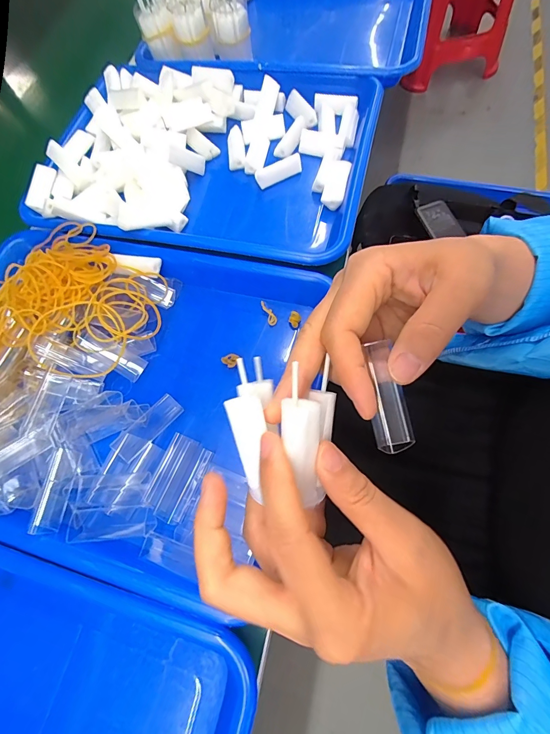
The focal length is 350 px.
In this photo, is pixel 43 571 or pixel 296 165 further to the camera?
pixel 296 165

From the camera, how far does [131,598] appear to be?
0.214 meters

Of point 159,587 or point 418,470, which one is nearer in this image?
point 159,587

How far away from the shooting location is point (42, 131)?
4.464ft

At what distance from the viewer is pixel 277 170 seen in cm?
35.2

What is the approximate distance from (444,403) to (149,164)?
381mm

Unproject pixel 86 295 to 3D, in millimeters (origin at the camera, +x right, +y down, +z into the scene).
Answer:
(-153, -58, 286)

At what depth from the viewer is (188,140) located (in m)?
0.385

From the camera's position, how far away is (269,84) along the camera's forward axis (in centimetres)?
37.9

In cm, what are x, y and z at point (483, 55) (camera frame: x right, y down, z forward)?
(87.0, -129.9, 147.3)

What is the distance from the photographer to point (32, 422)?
268mm

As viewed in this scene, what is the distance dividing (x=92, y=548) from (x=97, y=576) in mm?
17

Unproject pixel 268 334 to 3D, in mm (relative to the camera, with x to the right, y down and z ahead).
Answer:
(-6, -27, 298)

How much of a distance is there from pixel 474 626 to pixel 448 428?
18.1 cm

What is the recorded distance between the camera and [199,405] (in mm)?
283

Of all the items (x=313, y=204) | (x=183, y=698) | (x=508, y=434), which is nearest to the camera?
(x=183, y=698)

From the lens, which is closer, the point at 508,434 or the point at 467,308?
the point at 467,308

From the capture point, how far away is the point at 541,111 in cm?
138.3

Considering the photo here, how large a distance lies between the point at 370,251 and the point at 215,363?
0.159m

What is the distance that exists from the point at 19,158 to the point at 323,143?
1569 millimetres

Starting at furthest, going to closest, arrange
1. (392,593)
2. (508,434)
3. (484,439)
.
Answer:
1. (484,439)
2. (508,434)
3. (392,593)

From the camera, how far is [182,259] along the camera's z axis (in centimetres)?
31.0

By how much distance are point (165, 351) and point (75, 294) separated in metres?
0.082
